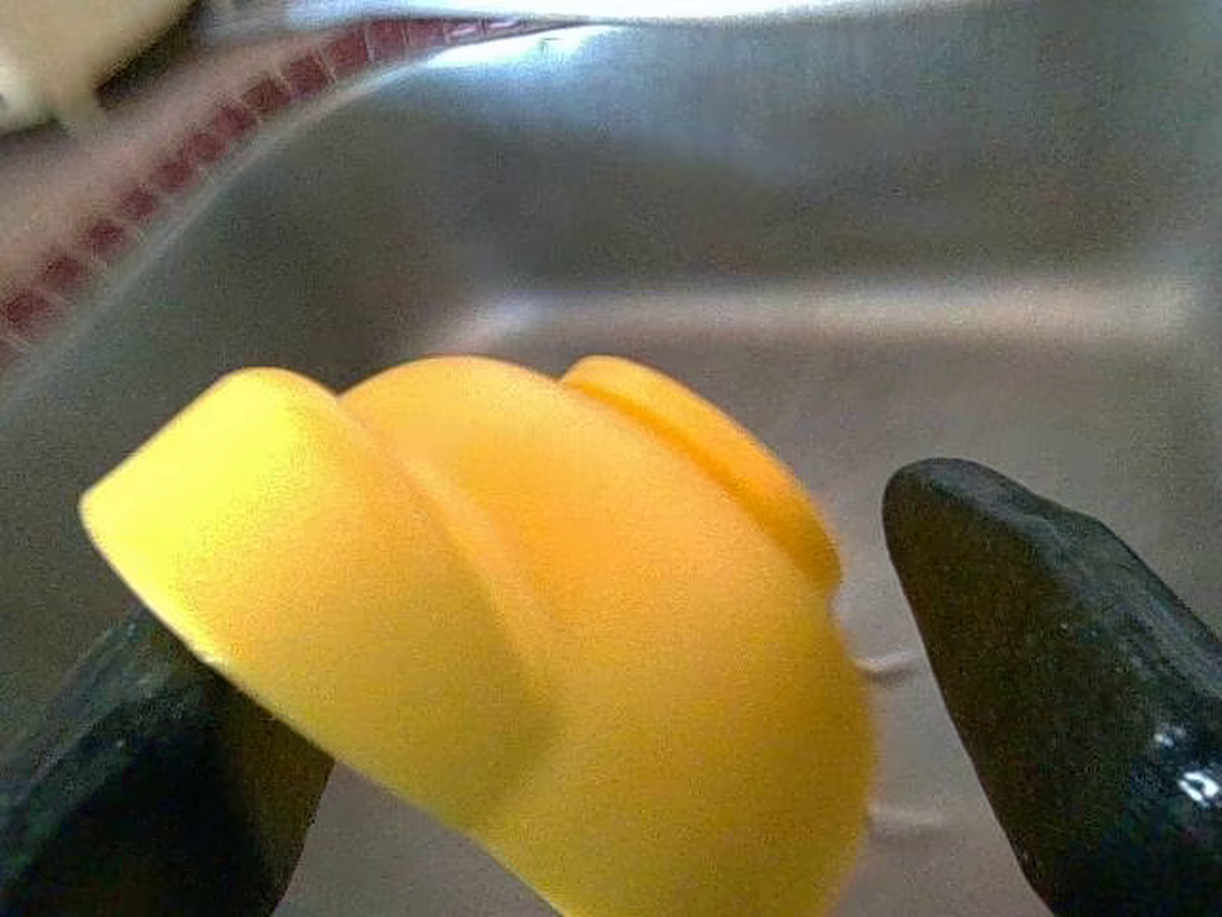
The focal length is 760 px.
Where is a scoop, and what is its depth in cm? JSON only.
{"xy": [527, 593], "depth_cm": 7.0}
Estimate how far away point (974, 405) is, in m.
0.30
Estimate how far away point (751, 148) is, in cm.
27.6
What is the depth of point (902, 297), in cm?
30.5
